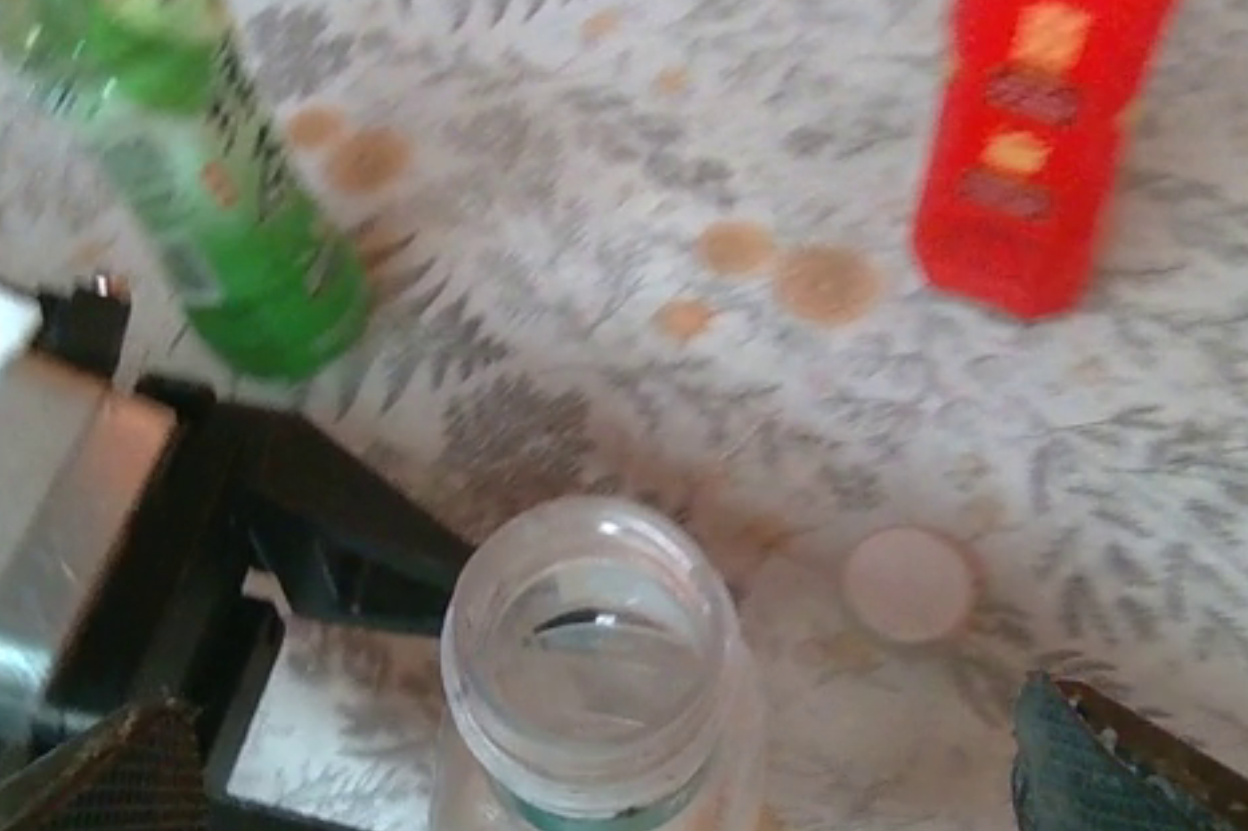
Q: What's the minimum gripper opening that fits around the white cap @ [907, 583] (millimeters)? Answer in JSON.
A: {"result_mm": 41}
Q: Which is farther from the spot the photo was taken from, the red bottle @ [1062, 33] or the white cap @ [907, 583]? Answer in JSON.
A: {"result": "white cap"}
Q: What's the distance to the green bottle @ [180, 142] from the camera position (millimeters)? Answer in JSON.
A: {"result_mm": 310}
